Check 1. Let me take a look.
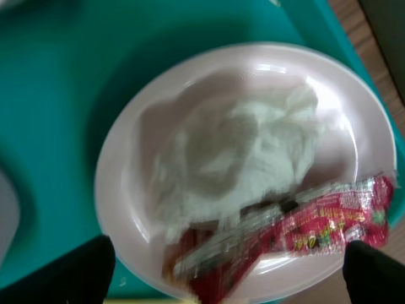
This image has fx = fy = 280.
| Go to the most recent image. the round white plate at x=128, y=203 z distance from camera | 17.6 centimetres. |
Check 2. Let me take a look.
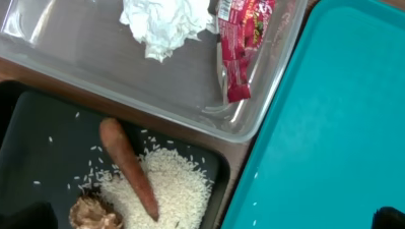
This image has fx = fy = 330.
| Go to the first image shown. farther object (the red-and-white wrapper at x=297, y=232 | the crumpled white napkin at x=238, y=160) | The red-and-white wrapper. |
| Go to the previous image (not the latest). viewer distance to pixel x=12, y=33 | 14.7 centimetres. |
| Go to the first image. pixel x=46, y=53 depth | 15.1 centimetres. |
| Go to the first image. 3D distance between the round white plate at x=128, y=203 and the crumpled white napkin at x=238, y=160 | 8.2 centimetres. |
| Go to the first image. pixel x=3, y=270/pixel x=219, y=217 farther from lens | Pixel x=3, y=270. |
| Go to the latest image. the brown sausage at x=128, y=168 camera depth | 36.8 centimetres. |
